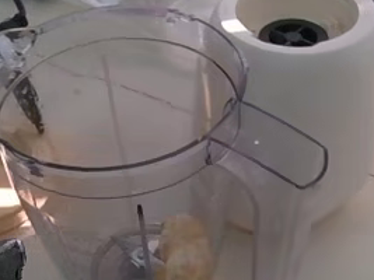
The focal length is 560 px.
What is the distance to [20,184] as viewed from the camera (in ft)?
0.89

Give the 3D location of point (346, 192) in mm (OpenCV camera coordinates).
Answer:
(115, 39, 401)

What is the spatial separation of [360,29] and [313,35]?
42 millimetres

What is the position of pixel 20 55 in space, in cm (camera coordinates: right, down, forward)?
(-9.0, -4.5, 30.1)

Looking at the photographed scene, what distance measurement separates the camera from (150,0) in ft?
2.10

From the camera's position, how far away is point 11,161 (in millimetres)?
254

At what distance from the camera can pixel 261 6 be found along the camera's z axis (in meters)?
0.39

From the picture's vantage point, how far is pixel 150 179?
0.24m

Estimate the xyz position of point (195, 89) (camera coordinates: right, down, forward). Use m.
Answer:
(0.005, -0.030, 0.345)

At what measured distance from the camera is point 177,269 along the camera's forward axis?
12.63 inches

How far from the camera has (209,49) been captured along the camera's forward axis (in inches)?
12.68

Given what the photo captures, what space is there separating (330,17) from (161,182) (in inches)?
8.37

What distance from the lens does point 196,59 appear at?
0.33 metres

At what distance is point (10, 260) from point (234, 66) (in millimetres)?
246

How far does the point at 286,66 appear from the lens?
0.34 meters

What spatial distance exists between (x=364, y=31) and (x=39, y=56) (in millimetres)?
192
